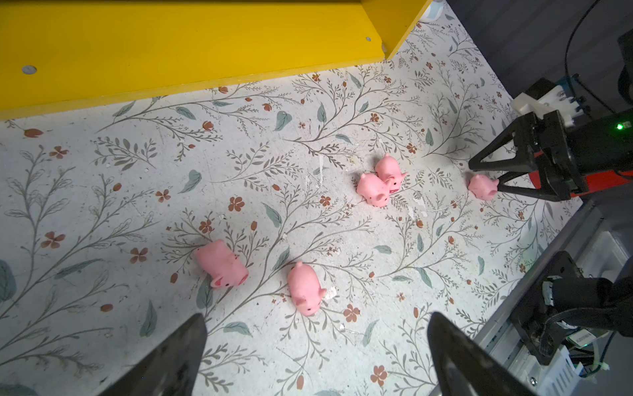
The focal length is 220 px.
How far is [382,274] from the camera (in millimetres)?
274

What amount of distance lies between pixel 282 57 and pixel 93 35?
203 millimetres

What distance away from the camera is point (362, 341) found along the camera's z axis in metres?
0.242

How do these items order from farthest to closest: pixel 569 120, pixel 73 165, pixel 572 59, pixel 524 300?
1. pixel 572 59
2. pixel 524 300
3. pixel 569 120
4. pixel 73 165

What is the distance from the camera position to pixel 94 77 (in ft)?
0.731

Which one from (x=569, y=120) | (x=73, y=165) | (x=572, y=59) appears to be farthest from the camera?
(x=572, y=59)

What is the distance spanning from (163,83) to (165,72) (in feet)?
0.048

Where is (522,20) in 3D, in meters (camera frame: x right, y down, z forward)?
(0.456, -0.368, 0.492)

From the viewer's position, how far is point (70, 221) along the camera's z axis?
192mm

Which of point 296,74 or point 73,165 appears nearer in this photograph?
point 73,165

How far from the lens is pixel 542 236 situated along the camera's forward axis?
400 millimetres

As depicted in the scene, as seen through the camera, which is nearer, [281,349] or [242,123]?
[281,349]

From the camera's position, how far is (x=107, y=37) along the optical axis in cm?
23.8

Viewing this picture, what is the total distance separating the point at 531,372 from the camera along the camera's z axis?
0.992 feet

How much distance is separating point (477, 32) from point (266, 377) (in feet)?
2.599

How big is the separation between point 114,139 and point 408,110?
40.3cm

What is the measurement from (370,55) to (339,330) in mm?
389

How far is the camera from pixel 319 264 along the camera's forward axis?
0.252m

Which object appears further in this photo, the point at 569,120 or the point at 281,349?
the point at 569,120

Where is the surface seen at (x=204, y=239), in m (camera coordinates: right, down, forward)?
(-0.111, 0.038, 0.222)

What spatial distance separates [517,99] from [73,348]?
1.861 feet

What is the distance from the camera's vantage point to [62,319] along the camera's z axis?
0.172m

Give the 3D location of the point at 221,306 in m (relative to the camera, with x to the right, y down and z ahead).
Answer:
(-0.089, 0.095, 0.209)
